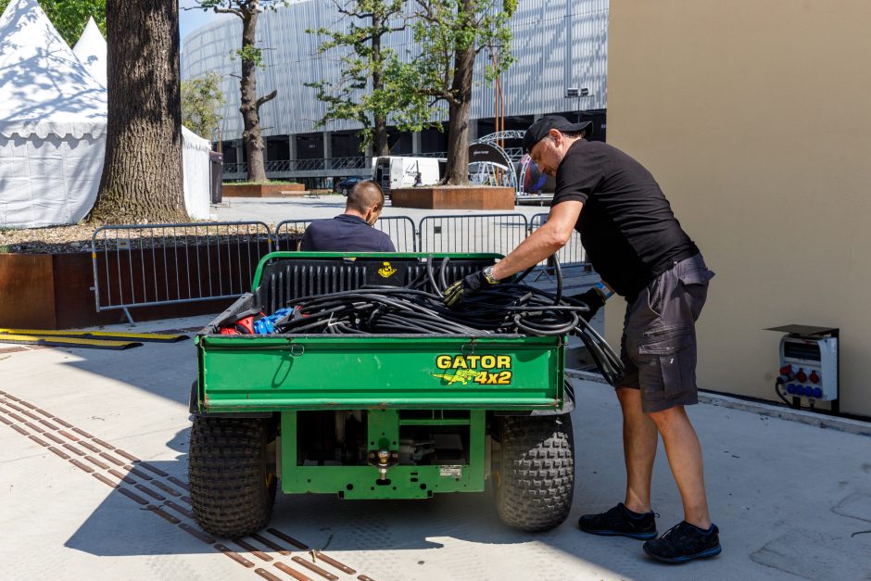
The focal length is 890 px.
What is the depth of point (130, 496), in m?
4.86
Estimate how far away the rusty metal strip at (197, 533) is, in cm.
428.9
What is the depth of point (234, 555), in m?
4.02
